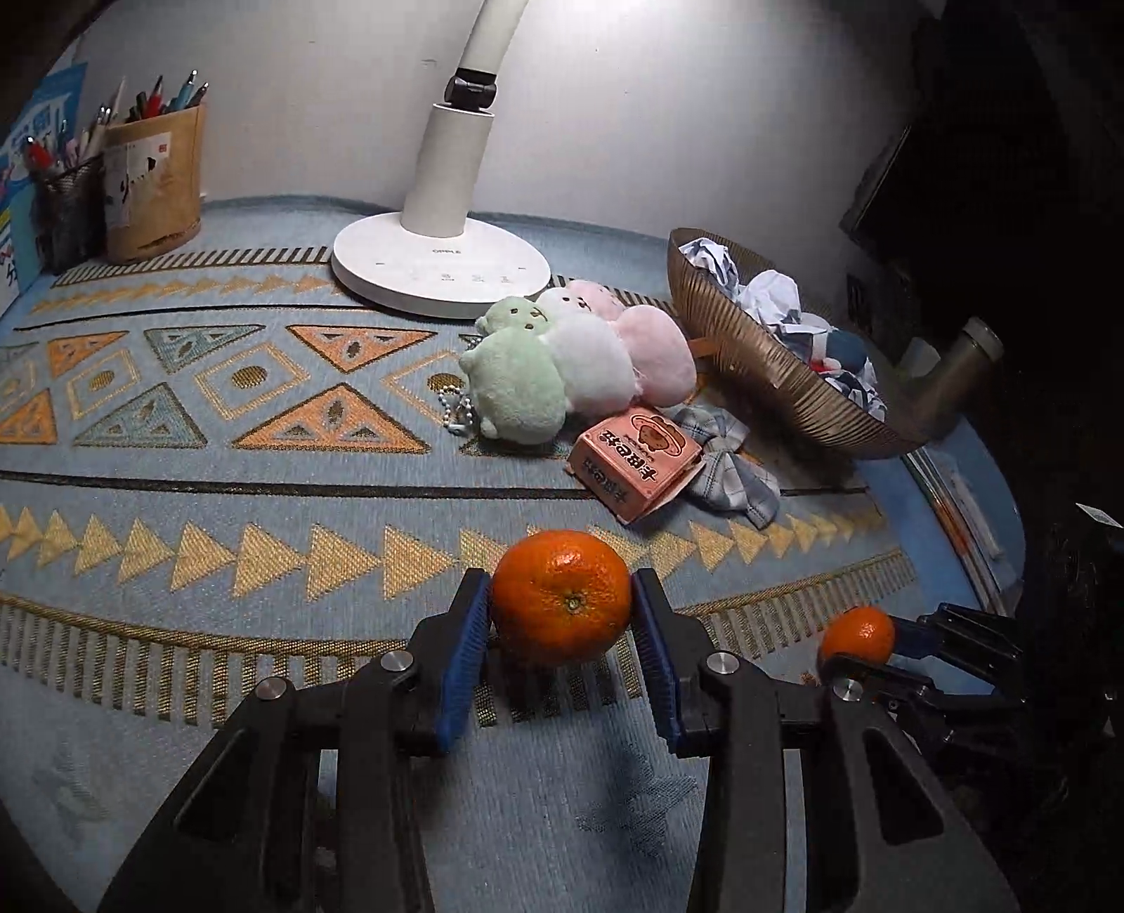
Input: How wide must the gripper open to fit around the large orange at (560, 584)?
Output: About 3.6 cm
Input: Tell me how far into the scene the white desk lamp sits, measured from the camera.
Output: About 25.0 cm
